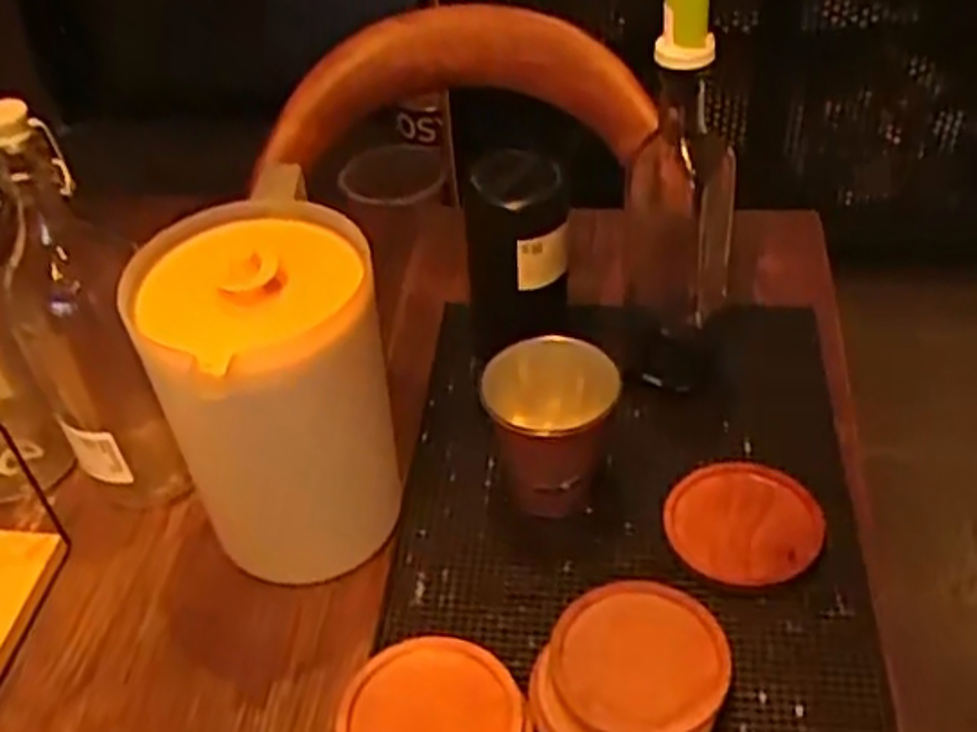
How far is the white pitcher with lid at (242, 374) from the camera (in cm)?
64.0
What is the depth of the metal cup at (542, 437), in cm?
69.2
